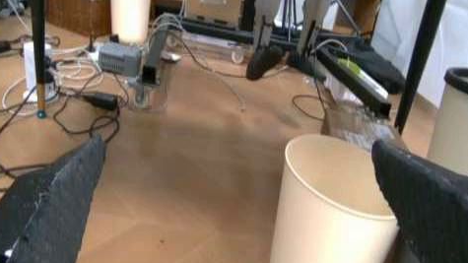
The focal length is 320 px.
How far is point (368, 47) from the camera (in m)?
2.21
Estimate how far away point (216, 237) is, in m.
0.80
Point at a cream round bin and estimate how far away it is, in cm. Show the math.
Location: (335, 225)
Opposite edges: (275, 231), (389, 247)
Size in the image = √((389 - 275)² + (247 - 231)²) = 115 px
Physical size ≈ 19.3 cm
Distance from the camera = focal length × physical size / size in the image = 320 × 19.3 / 115 = 53.7 cm
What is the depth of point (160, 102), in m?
1.34
